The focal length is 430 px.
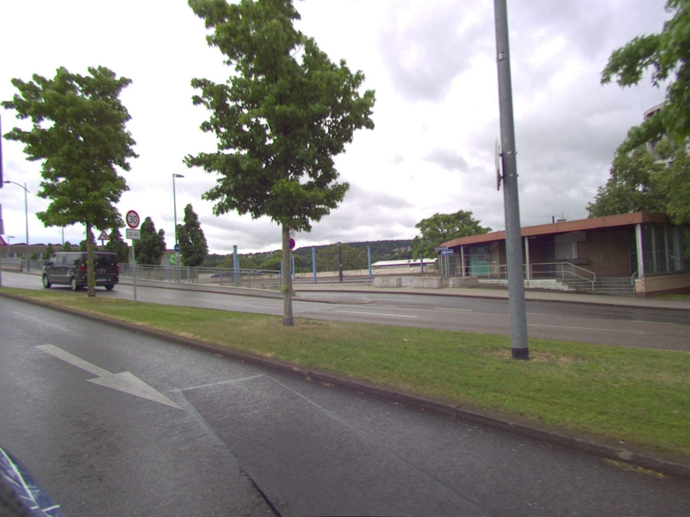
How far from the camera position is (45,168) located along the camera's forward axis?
14766 mm

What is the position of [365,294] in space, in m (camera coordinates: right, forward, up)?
(1.24, 26.19, -2.09)

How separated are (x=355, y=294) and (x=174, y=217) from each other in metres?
14.4

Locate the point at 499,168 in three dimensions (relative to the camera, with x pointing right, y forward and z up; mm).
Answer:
(2385, 6571, 1352)

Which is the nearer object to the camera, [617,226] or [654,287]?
[654,287]

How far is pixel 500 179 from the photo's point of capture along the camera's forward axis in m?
6.28

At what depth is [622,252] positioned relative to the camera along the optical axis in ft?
79.2

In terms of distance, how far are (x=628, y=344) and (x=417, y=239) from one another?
54480 millimetres

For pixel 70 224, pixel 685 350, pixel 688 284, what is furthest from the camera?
pixel 688 284

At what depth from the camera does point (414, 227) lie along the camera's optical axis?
65.4 m

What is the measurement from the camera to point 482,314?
14618mm

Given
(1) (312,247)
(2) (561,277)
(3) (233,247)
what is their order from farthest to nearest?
(1) (312,247) → (3) (233,247) → (2) (561,277)

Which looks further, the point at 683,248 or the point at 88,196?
the point at 683,248

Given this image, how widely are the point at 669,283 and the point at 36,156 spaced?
26.7 meters

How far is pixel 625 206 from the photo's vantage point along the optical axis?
3083cm

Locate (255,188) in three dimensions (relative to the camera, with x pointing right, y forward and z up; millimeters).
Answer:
(-1886, 9095, 1429)

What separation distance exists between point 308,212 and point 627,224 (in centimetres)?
1795

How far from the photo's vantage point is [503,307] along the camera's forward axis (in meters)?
17.4

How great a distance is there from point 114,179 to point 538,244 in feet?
88.8

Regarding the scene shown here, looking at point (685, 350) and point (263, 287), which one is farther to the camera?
point (263, 287)

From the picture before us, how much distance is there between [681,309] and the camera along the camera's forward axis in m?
15.9

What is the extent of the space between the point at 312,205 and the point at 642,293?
17.8 metres

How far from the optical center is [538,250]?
30763 mm
